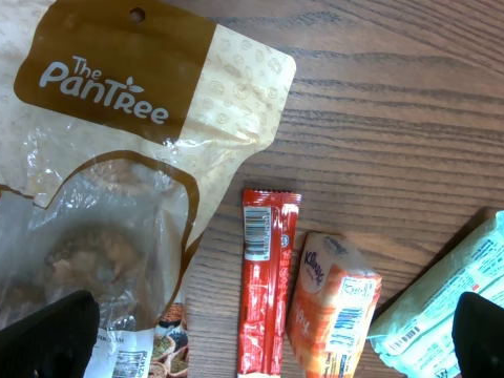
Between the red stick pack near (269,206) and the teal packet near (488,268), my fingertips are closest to the red stick pack.
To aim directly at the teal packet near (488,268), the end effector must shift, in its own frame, down.
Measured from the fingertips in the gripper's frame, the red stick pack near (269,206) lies 0.1 cm to the left, 2.2 cm down and 10.1 cm forward.
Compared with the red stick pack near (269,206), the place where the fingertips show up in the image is lower.
